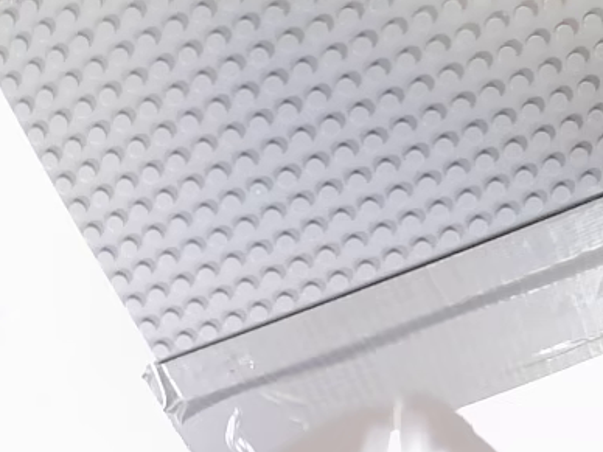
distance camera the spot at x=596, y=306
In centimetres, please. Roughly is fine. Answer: Depth: 23 cm.
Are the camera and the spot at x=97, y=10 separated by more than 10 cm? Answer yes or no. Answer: Yes.
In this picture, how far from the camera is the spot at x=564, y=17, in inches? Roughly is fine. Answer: 8 in from the camera.
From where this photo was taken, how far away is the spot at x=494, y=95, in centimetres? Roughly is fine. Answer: It's 21 cm away.
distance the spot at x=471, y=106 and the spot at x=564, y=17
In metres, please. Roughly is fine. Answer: About 0.03 m, straight-line.
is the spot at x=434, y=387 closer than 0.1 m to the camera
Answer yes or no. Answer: No.
